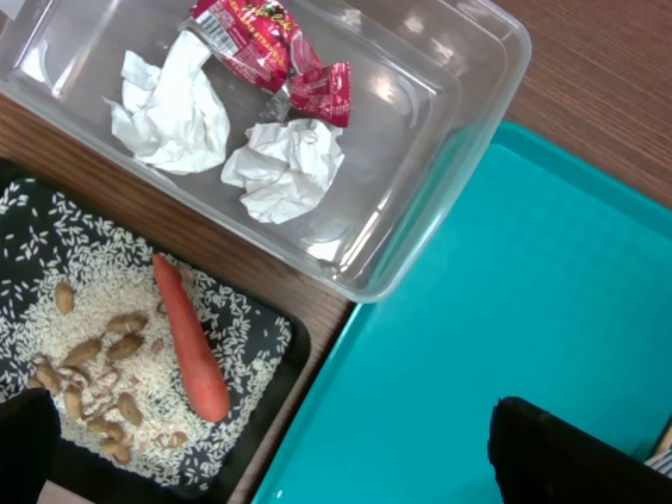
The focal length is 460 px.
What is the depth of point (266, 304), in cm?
35.7
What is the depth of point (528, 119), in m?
0.362
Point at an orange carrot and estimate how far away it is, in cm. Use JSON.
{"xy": [205, 380], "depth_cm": 32.8}
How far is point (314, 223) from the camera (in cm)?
35.3
